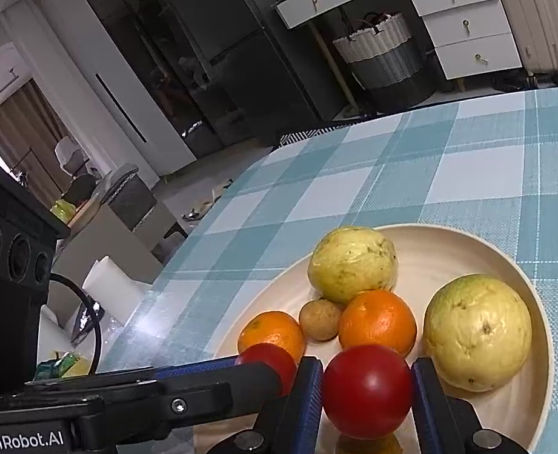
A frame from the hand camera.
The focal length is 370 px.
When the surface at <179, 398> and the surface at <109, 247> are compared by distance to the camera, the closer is the surface at <179, 398>.
